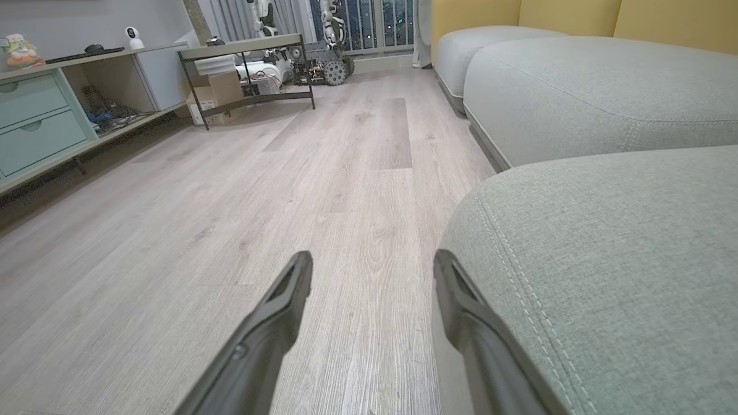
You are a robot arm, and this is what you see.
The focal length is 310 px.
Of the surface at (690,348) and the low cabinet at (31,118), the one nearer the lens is the surface at (690,348).
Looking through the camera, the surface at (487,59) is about 114.4 cm away.
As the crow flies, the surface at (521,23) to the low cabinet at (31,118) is 274.8 cm.
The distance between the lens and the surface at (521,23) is 213.9 cm.
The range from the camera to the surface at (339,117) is 188.9 cm.
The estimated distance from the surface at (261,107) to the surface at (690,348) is 259.3 cm.
